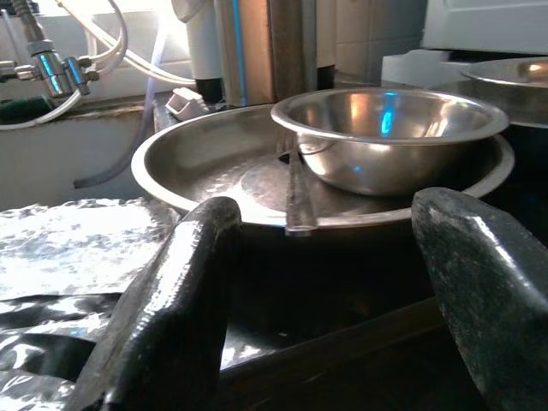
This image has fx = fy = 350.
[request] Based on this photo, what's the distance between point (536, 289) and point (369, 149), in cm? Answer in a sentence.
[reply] The distance of point (536, 289) from point (369, 149) is about 11.0 cm.
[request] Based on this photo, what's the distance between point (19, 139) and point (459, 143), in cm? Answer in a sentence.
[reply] The distance of point (19, 139) from point (459, 143) is about 55.4 cm.
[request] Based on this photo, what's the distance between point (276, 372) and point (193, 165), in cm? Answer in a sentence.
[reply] The distance of point (276, 372) from point (193, 165) is about 14.2 cm.
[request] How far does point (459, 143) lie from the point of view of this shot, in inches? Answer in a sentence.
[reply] From the lens, point (459, 143) is about 5.6 in away.
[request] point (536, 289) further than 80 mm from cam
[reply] no
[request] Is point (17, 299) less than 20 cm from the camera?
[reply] yes
